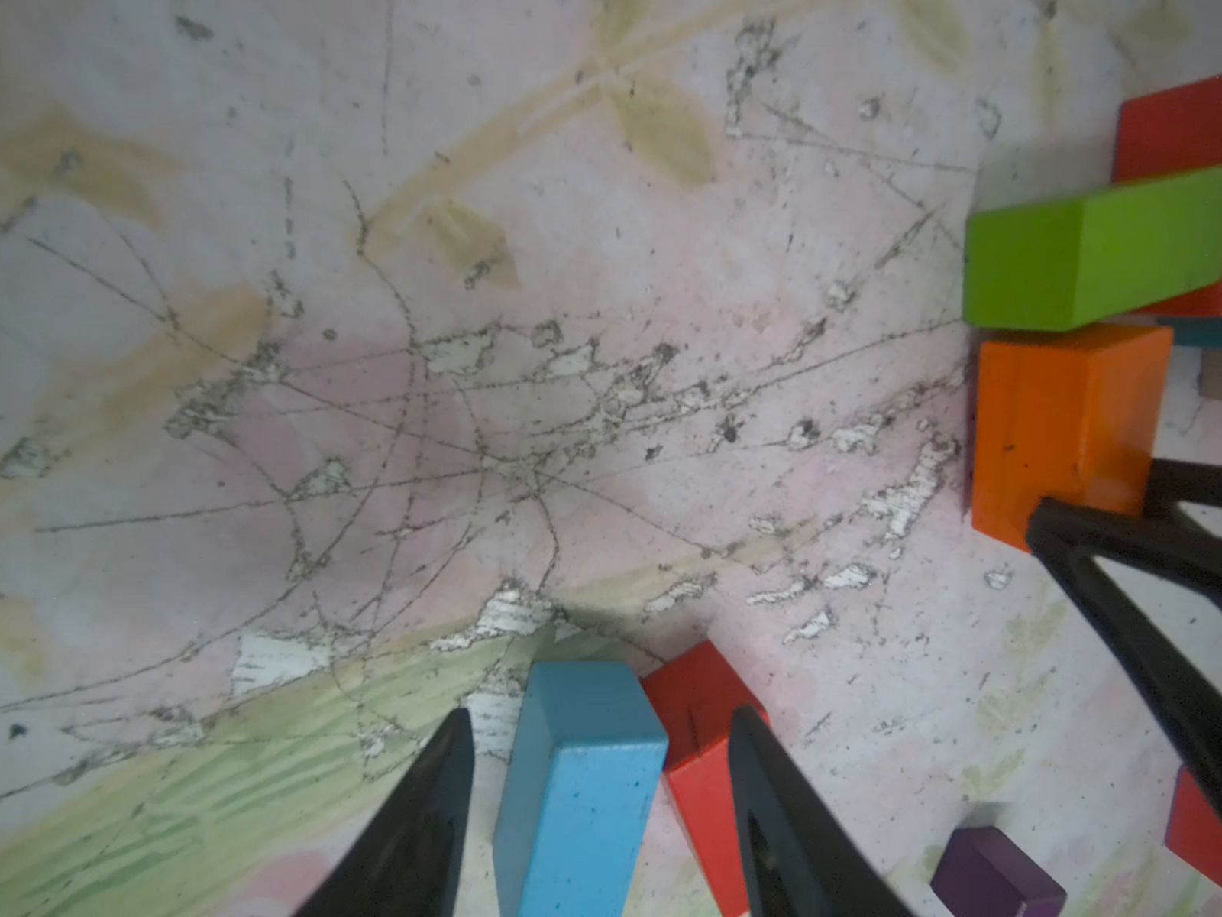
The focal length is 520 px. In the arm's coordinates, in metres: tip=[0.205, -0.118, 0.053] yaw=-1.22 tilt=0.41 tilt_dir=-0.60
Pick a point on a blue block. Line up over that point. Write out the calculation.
Blue block: pixel (582, 777)
Spot straight below the gripper: (548, 616)
Error right in the picture ≈ 0.000 m
Error up in the picture ≈ -0.022 m
Picture right, in the arm's axes = (cos(yaw), sin(yaw)) = (cos(-1.22), sin(-1.22)) = (0.344, -0.939)
Picture up, in the arm's axes = (-sin(yaw), cos(yaw)) = (0.939, 0.344)
Move = error right × picture right + error up × picture up = 0.000 × (0.344, -0.939) + (-0.022) × (0.939, 0.344) = (-0.021, -0.008) m
Goal = tip + move = (0.205, -0.118) + (-0.021, -0.008) = (0.184, -0.126) m
Distance to move = √((-0.021)² + (-0.008)²) = 0.022 m
Lined up already (within 0.02 m)? 0.022 ≥ 0.02, so no
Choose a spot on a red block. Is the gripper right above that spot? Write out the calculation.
Red block: pixel (696, 714)
Spot straight below the gripper: (548, 616)
Error right in the picture ≈ 0.034 m
Error up in the picture ≈ -0.022 m
Picture right, in the arm's axes = (cos(yaw), sin(yaw)) = (cos(-1.22), sin(-1.22)) = (0.344, -0.939)
Picture up, in the arm's axes = (-sin(yaw), cos(yaw)) = (0.939, 0.344)
Move = error right × picture right + error up × picture up = 0.034 × (0.344, -0.939) + (-0.022) × (0.939, 0.344) = (-0.009, -0.039) m
Goal = tip + move = (0.205, -0.118) + (-0.009, -0.039) = (0.196, -0.157) m
Distance to move = √((-0.009)² + (-0.039)²) = 0.040 m
Lined up (within 0.02 m)? 0.040 ≥ 0.02, so no
